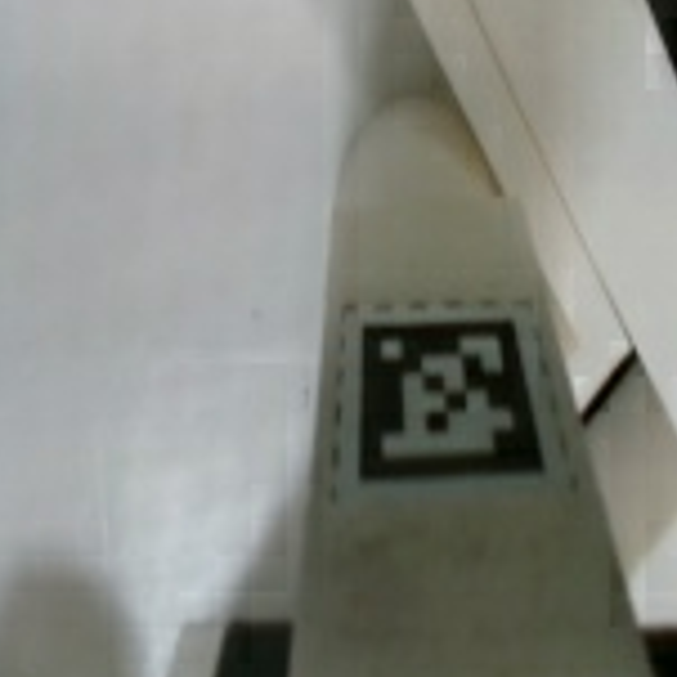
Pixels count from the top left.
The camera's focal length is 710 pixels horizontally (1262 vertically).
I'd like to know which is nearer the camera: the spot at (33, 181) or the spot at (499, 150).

spot at (499, 150)

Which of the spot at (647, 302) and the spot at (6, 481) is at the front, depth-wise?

spot at (647, 302)

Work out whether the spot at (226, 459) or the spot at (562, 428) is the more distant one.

spot at (226, 459)

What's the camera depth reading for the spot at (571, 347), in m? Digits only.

0.122

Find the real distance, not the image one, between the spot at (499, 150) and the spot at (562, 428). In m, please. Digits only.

0.045

